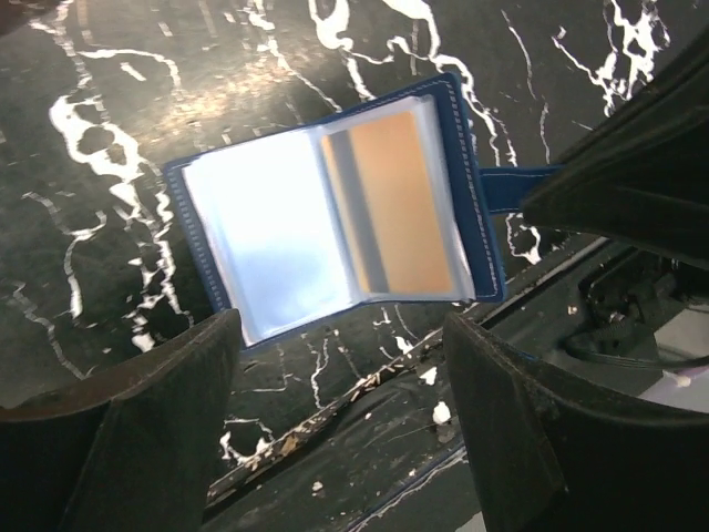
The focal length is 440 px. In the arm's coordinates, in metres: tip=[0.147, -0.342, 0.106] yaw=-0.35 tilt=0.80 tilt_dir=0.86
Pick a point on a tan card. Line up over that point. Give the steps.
Tan card: at (393, 205)
Going straight down, the gripper lands at: (288, 284)
Gap right in the image ~ 0.046 m
Gap up in the image ~ 0.041 m
Image right, in the arm's axes = (cos(yaw), sin(yaw)) = (cos(-0.35), sin(-0.35)) = (0.939, -0.343)
Image up, in the arm's axes = (-sin(yaw), cos(yaw)) = (0.343, 0.939)
Move = gap right * image right + gap up * image up = 0.046 * (0.939, -0.343) + 0.041 * (0.343, 0.939) = (0.057, 0.023) m
Target = tip + move = (0.147, -0.342) + (0.057, 0.023) = (0.204, -0.319) m
Distance to move = sqrt(0.057**2 + 0.023**2) = 0.061 m
Lined up already (within 0.02 m)? 0.061 >= 0.02, so no
